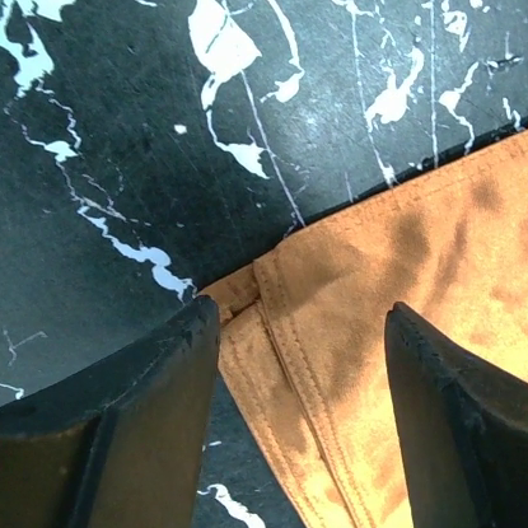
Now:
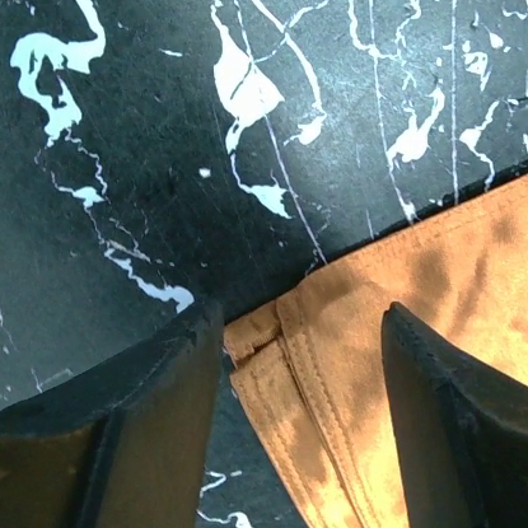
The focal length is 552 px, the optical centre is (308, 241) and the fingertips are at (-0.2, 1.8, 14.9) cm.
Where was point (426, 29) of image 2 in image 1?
out of view
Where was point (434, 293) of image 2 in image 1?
[414, 258]
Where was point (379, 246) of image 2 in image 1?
[358, 209]
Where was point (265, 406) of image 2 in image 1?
[243, 373]
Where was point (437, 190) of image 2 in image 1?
[416, 153]
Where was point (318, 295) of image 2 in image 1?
[297, 258]
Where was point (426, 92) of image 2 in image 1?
[405, 51]
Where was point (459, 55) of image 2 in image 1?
[439, 13]
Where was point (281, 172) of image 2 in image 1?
[259, 130]
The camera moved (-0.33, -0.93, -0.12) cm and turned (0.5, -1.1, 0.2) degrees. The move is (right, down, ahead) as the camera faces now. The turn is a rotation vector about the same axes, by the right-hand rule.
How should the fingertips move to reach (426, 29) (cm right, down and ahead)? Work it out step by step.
Same point in image 1: out of view, so can't triangulate
Depth by eye: about 13.7 cm
Right of the camera = (x - centre x) * depth / focal length = (426 - 308) * 13.7 / 552 = 2.9 cm
Down from the camera = (y - centre y) * depth / focal length = (29 - 241) * 13.7 / 552 = -5.3 cm
From the fingertips = (right, down, depth) - fingertips = (2.9, -5.3, 13.7) - (-0.2, 1.8, 14.9) = (3.1, -7.1, -1.2) cm
Between the fingers? no
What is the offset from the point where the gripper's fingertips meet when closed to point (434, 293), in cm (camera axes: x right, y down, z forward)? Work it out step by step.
Same point in image 1: (414, 258)
Lens distortion: small
Without the rotation = (414, 258) rotated by (-0.5, 1.1, -0.2) degrees = (425, 263)
Disparity in y = 263 - 293 = -30 px
Pixels from centre = 263 - 241 = 22 px
Depth = (focal length * move down - pixels from centre * move ahead) / disparity = (552 * (-0.93) - 22 * (-0.12)) / (-30) = (-513.36 - (-2.64)) / (-30) = -510.72 / (-30) = 17.0 cm
Right of the camera = (x - centre x) * depth / focal length = (434 - 308) * 17.0 / 552 = 3.9 cm
Down from the camera = (y - centre y) * depth / focal length = (293 - 241) * 17.0 / 552 = 1.6 cm
From the fingertips = (right, down, depth) - fingertips = (3.9, 1.6, 17.0) - (-0.2, 1.8, 14.9) = (4.1, -0.2, 2.1) cm
Between the fingers? maybe
